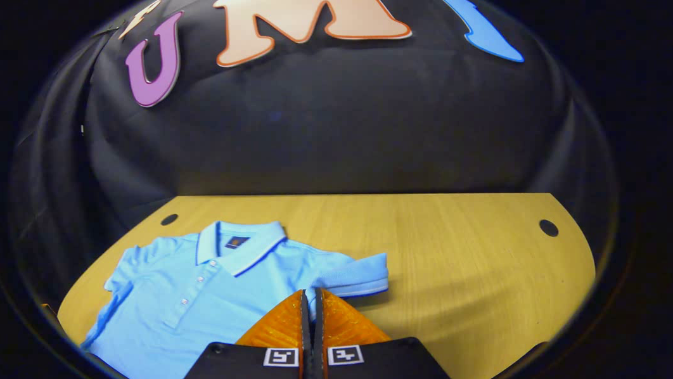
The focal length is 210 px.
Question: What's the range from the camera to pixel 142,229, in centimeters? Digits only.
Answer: 35.6

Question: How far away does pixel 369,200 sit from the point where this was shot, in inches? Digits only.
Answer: 15.4

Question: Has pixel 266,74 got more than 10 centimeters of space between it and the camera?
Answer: yes

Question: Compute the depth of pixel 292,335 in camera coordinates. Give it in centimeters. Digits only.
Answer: 7.2

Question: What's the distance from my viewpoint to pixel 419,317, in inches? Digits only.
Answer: 6.3

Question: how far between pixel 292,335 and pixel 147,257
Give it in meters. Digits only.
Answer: 0.404

